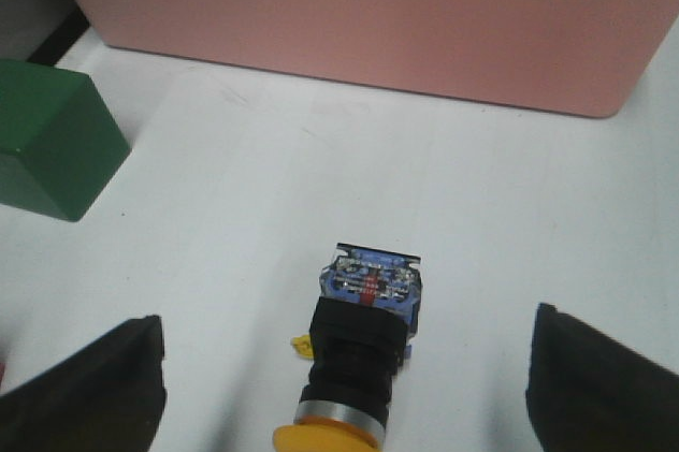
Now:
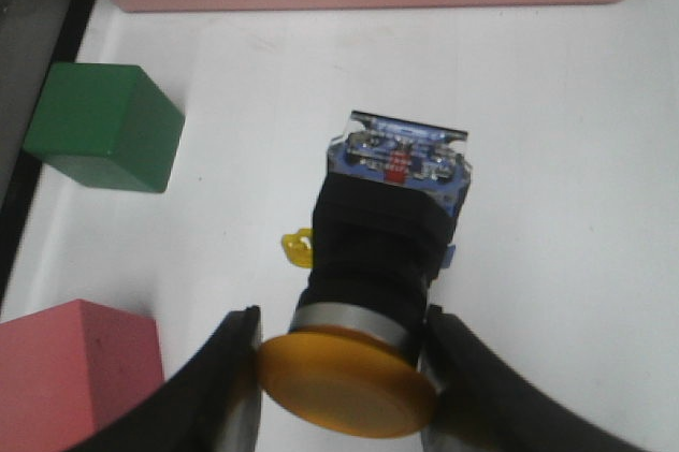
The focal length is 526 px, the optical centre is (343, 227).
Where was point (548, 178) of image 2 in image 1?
[513, 280]
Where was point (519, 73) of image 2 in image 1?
[495, 168]
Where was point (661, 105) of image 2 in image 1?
[645, 226]
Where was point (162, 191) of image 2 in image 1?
[76, 220]
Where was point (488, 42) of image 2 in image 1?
[466, 134]
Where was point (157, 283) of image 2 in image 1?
[30, 320]
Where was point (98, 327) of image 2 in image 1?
out of view
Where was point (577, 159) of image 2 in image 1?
[548, 265]
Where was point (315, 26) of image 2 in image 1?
[293, 91]
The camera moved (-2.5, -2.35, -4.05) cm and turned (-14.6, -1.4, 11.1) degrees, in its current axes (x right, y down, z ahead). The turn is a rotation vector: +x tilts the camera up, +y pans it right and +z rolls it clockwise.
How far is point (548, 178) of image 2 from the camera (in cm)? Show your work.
In image 1: (513, 280)
Lens distortion: small
Without the rotation = (513, 280) rotated by (14.6, 1.4, -11.1) degrees = (524, 110)
Disparity in y = 110 - 178 = -68 px
Pixels from centre = 110 - 227 = -117 px
Depth = (focal length * move down - pixels from centre * move ahead) / disparity = (526 * (-2.35) - (-117) * (-4.05)) / (-68) = (-1236.1 - 473.85) / (-68) = -1709.95 / (-68) = 25.1 cm
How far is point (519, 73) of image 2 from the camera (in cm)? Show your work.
In image 1: (495, 168)
Lens distortion: small
Without the rotation = (495, 168) rotated by (14.6, 1.4, -11.1) degrees = (492, -8)
Disparity in y = -8 - 73 = -81 px
Pixels from centre = -8 - 227 = -235 px
Depth = (focal length * move down - pixels from centre * move ahead) / disparity = (526 * (-2.35) - (-235) * (-4.05)) / (-81) = (-1236.1 - 951.75) / (-81) = -2187.85 / (-81) = 27.0 cm
